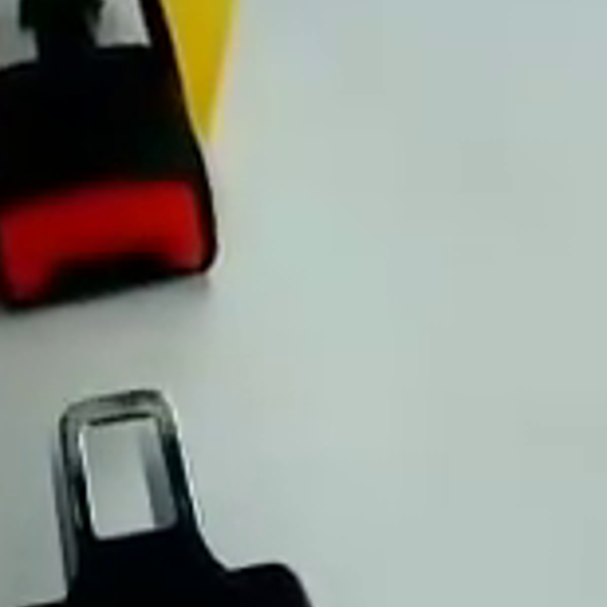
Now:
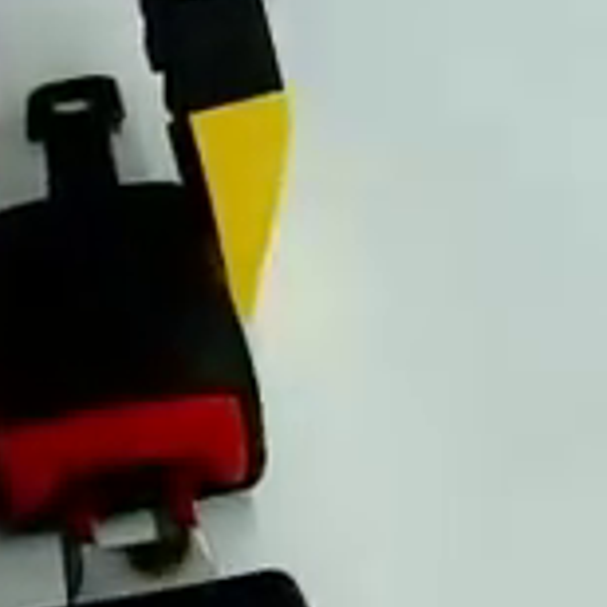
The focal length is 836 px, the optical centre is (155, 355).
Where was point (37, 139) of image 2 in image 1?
[27, 23]
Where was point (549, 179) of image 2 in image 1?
[482, 57]
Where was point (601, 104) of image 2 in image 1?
[536, 3]
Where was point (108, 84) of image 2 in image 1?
out of view
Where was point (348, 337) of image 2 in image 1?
[295, 170]
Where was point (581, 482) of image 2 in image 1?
[497, 281]
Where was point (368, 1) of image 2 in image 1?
out of view
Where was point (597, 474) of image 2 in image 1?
[512, 276]
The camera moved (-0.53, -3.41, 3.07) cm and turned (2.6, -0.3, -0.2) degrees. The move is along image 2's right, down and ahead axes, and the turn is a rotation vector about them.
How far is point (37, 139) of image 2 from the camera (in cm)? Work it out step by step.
Match in image 1: (27, 23)
Lens distortion: too large to triangulate
Depth by eye ≈ 23.6 cm
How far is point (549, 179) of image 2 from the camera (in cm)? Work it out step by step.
Match in image 1: (482, 57)
Lens distortion: too large to triangulate
Depth by eye ≈ 21.6 cm
